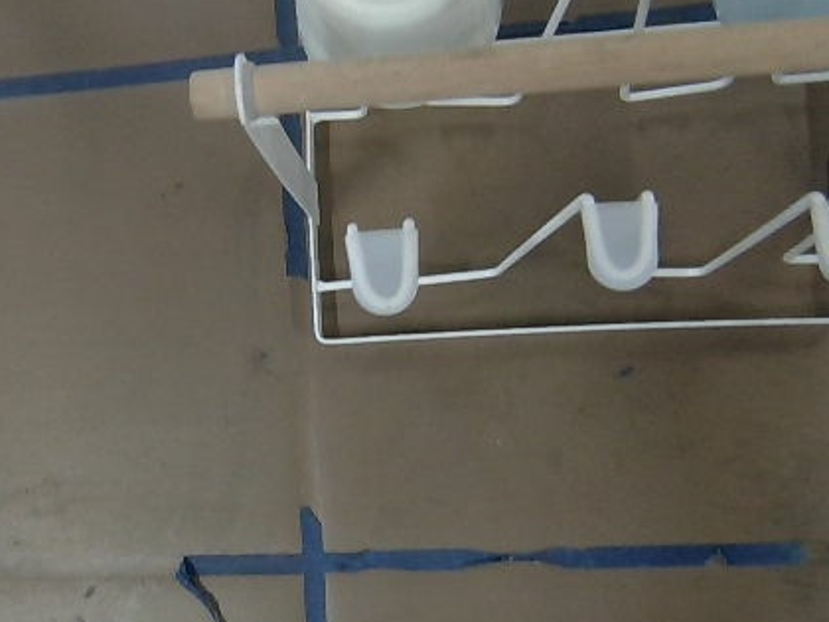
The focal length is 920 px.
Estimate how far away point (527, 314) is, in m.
0.415
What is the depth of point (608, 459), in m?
0.410
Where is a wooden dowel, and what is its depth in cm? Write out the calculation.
Location: (678, 52)
Opposite edges: (588, 36), (592, 87)
Size in pixels = sqrt((592 - 588)^2 + (87 - 36)^2) = 51 px
Actual size ≈ 1.3 cm
Distance = focal length * actual size / size in pixels = 920 * 1.3 / 51 = 23.5 cm
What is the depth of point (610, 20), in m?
0.412
